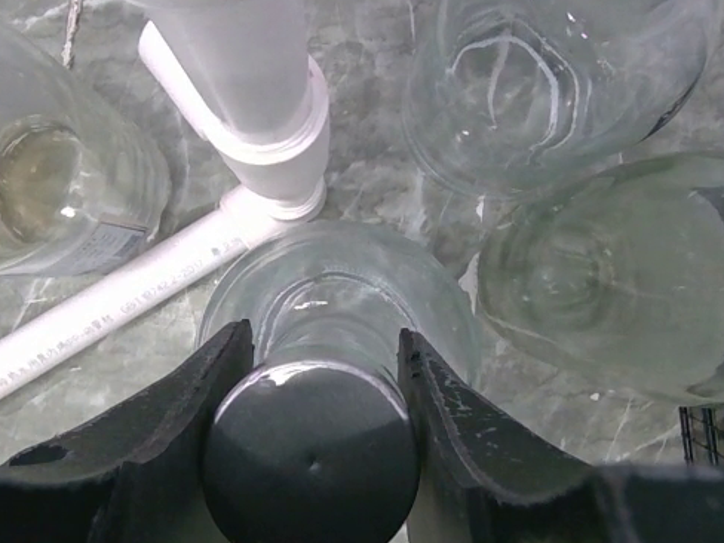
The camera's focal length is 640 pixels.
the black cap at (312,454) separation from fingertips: 5.3 centimeters
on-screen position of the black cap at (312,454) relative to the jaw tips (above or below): below
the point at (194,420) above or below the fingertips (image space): below
